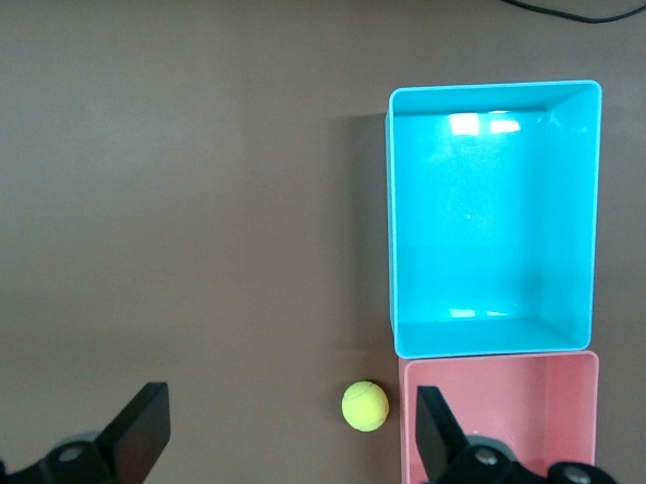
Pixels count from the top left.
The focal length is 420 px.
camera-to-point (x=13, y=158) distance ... 0.581 m
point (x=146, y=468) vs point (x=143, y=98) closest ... point (x=146, y=468)
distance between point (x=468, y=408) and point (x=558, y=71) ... 0.490 m
